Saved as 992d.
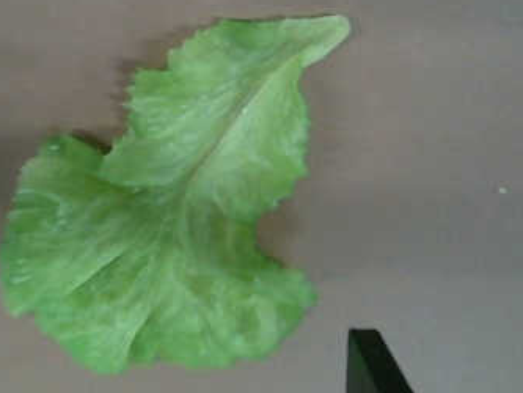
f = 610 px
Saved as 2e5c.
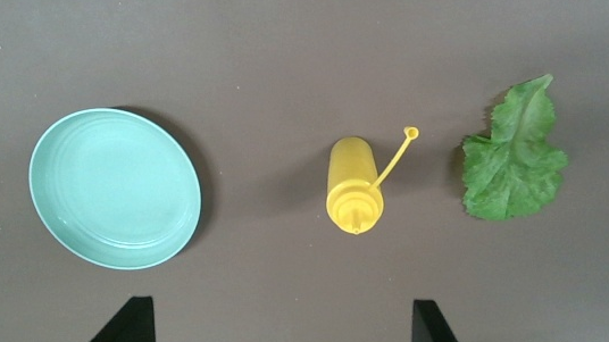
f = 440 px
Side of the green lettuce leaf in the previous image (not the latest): left.
